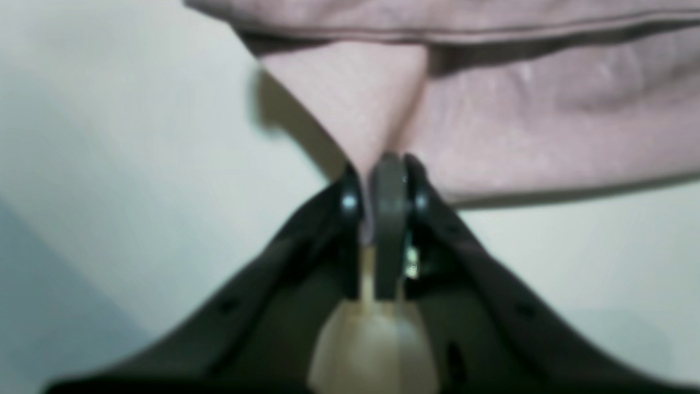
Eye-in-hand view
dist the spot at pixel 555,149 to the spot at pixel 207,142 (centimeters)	12.9
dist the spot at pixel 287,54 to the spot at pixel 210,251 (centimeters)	8.5
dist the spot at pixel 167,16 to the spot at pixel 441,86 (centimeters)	10.3
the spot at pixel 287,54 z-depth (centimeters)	10.8
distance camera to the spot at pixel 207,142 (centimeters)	13.9
